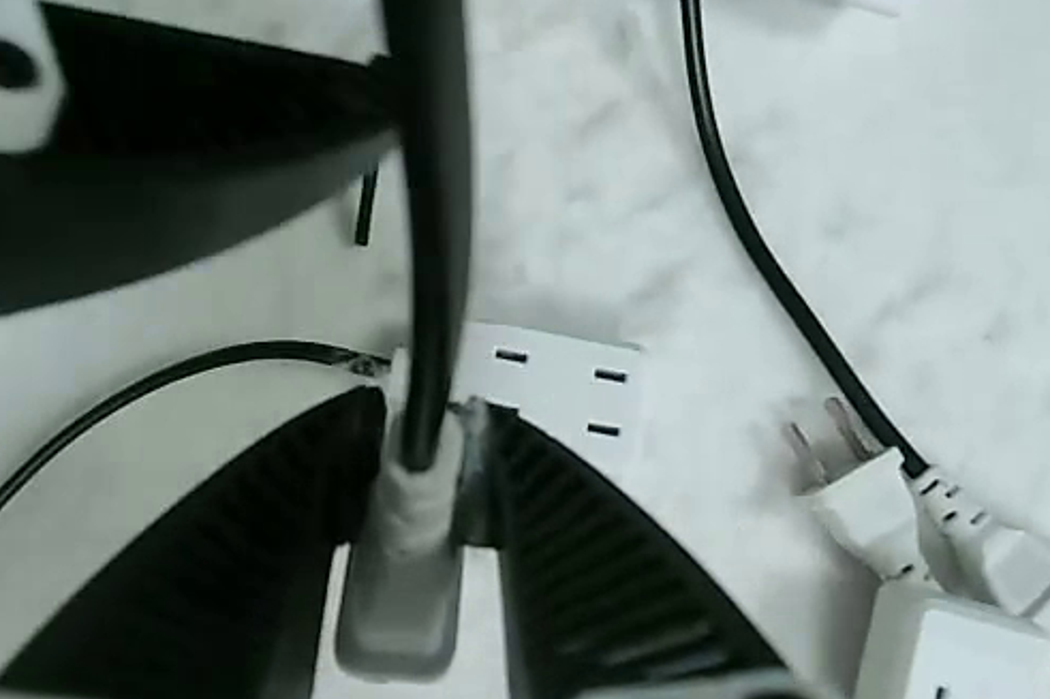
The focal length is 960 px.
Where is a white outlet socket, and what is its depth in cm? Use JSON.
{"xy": [548, 385], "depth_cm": 22.0}
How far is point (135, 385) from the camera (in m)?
0.216
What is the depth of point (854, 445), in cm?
22.4
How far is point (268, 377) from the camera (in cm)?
22.3
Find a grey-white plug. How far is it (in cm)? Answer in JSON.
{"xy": [398, 558], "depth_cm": 12.2}
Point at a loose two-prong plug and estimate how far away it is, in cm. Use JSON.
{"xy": [869, 514], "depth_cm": 21.3}
